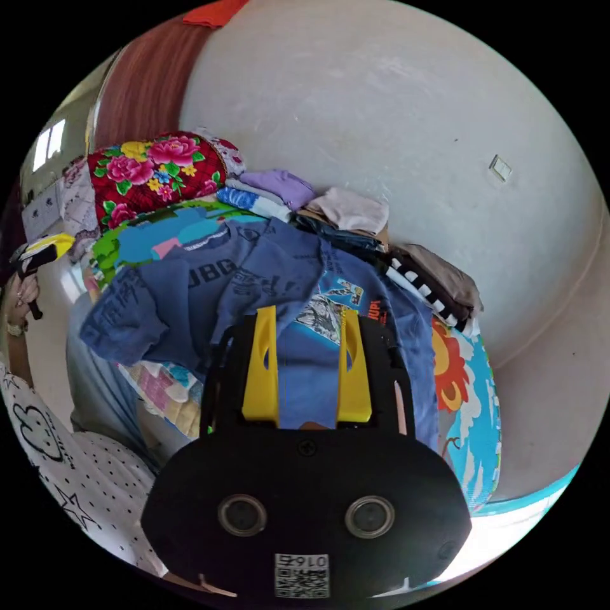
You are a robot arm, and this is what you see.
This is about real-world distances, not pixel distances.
point-to-point distance pixel [182, 189]–pixel [319, 420] - 85.7 cm
measured distance pixel [231, 199] to pixel [453, 325] - 88.9 cm
pixel [437, 340] depth from viewpoint - 40.0 cm
pixel [453, 325] camera range - 42.7 cm
